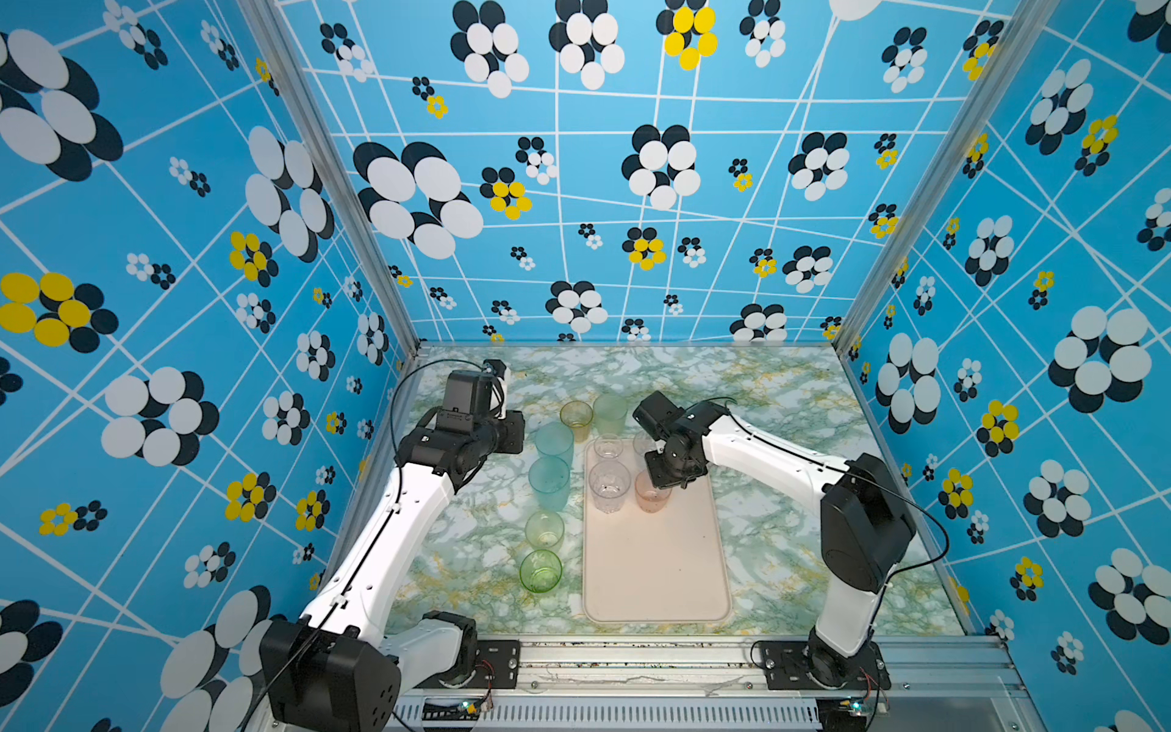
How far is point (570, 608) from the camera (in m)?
0.81
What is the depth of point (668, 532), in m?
0.89
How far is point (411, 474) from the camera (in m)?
0.51
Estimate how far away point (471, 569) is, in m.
0.86
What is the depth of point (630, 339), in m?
1.27
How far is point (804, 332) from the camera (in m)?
1.23
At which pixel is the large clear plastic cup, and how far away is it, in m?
(608, 484), 0.950 m
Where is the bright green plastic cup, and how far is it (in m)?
(540, 571), 0.853 m
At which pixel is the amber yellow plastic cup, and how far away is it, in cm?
(577, 415), 103.4 cm
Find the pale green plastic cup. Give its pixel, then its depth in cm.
(543, 529), 89.7 cm
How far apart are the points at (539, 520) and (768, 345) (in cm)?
79.8
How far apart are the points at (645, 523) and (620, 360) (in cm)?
44.6
